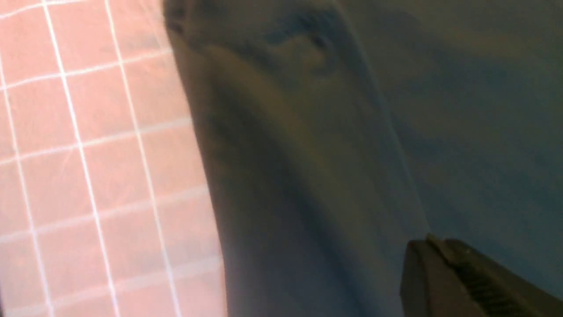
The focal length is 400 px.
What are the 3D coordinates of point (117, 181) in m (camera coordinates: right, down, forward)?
(-0.119, 0.011, 0.278)

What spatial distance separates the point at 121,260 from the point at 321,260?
0.137 metres

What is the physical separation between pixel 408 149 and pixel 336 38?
3.69 inches

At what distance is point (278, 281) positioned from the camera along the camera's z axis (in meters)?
0.274

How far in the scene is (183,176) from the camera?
0.279m

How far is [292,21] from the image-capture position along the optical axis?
287 mm

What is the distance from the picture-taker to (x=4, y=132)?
0.279 meters

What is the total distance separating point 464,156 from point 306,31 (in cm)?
14.3

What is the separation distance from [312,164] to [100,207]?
0.492 feet

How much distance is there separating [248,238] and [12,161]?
0.564 ft

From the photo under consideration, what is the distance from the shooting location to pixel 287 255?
27.6cm

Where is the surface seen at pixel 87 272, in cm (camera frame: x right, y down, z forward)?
(-13.8, 7.3, 27.3)

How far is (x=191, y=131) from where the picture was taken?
281 mm

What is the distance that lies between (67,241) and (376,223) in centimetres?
21.3

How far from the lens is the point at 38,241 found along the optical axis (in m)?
0.274

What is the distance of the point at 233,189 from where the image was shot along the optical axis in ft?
0.914

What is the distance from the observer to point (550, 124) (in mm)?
283

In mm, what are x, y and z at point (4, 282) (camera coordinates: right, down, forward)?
(-195, 80, 272)
